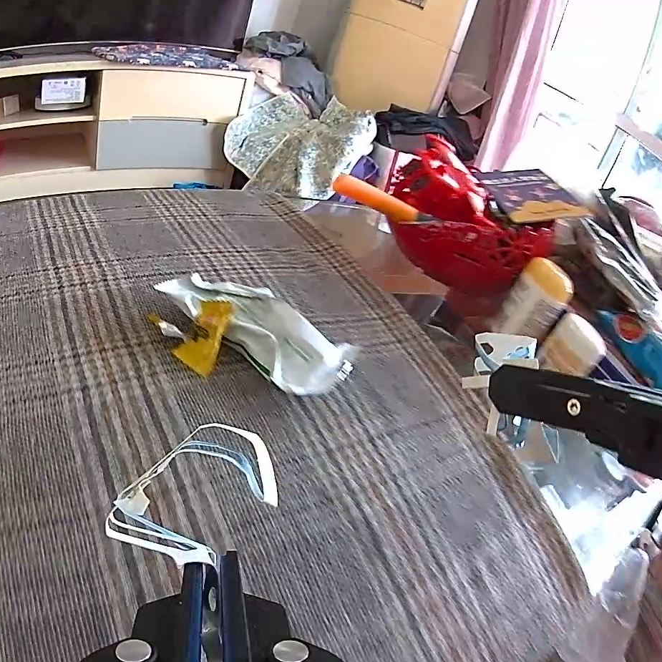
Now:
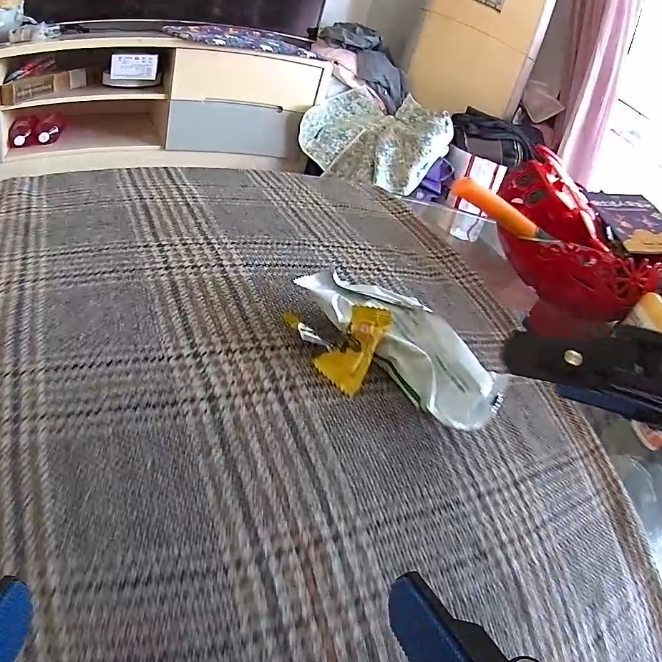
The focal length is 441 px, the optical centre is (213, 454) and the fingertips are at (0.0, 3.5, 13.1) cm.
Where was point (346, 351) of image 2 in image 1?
[198, 340]
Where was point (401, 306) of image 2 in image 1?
[250, 297]
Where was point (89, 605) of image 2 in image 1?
out of view
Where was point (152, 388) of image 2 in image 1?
[39, 384]
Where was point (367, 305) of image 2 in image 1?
[215, 300]
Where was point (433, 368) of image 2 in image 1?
[278, 346]
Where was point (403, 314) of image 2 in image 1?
[251, 303]
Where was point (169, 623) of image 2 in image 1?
[44, 558]
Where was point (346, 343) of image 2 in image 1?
[196, 333]
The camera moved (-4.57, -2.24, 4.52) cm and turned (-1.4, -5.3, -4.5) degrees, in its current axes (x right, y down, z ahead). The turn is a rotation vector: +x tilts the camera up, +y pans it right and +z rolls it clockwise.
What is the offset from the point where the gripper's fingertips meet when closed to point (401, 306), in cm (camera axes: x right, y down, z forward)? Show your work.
In image 1: (250, 297)
Lens distortion: too large to triangulate
Depth by eye ≈ 21.0 cm
Right of the camera ≈ 10.0 cm
Down from the camera ≈ -7.9 cm
From the fingertips = (right, down, depth) − fingertips = (10.0, -7.9, 21.0) − (0.0, 3.5, 13.1) = (10.0, -11.4, 7.9) cm
Between the fingers? no
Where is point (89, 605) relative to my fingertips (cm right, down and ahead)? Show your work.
In image 1: out of view, so can't triangulate
Depth by eye ≈ 14.3 cm
Right of the camera ≈ -4.3 cm
Down from the camera ≈ 5.2 cm
From the fingertips = (right, down, depth) − fingertips = (-4.3, 5.2, 14.3) − (0.0, 3.5, 13.1) = (-4.3, 1.7, 1.2) cm
Between the fingers? no
